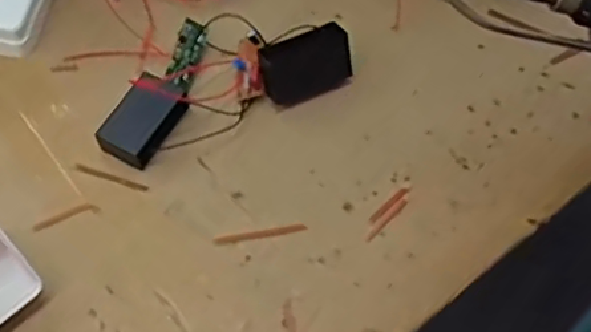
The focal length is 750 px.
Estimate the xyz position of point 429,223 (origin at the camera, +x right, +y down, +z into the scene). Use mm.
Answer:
(69, 30, 396)

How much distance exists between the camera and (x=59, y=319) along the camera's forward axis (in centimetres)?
37.0

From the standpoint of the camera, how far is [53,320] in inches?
14.53

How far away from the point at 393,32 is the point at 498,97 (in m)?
0.071

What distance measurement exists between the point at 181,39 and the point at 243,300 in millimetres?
159

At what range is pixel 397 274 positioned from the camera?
0.379 m

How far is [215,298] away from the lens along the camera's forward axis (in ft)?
1.236

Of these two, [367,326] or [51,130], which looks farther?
[51,130]

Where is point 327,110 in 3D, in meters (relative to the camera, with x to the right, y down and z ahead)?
(0.018, -0.031, 0.430)

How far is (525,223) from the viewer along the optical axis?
0.397 metres

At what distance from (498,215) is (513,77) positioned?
90 millimetres

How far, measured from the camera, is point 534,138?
0.421 m

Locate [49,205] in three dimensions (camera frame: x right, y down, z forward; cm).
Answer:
(-13.3, 2.1, 40.1)

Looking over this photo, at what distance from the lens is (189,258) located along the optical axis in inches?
15.22

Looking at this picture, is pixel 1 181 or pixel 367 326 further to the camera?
pixel 1 181

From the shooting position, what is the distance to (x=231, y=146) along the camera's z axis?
412mm

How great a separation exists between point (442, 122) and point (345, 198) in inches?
2.84

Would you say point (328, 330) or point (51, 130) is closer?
point (328, 330)

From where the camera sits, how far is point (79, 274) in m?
0.381

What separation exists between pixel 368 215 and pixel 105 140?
0.147 m

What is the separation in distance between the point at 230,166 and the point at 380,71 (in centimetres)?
10.7
